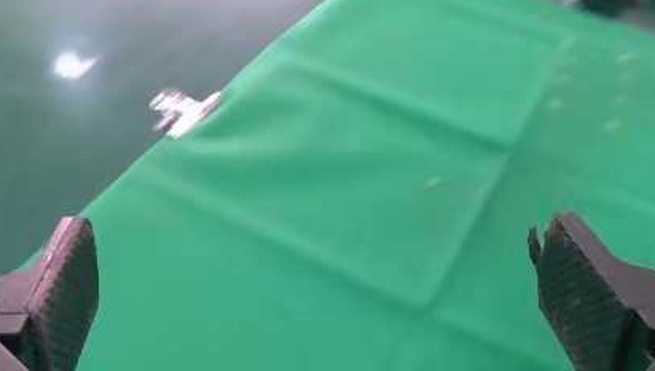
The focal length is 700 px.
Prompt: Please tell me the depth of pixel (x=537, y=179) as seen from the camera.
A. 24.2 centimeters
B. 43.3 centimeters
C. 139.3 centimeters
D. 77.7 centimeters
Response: D

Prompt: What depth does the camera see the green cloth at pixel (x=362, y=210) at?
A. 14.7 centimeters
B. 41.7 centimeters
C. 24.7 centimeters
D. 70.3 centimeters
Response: D

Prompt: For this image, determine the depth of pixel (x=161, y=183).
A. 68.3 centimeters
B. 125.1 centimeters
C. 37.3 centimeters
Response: A

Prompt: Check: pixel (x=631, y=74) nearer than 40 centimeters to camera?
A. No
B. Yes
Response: A

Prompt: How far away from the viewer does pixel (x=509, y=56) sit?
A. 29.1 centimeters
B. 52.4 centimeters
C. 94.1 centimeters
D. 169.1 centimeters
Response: C

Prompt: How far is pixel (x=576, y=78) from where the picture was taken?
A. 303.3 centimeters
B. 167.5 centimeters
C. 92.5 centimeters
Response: C

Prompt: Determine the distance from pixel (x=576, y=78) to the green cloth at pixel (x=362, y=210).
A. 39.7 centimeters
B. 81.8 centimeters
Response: A

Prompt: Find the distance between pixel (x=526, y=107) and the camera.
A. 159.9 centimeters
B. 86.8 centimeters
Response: B

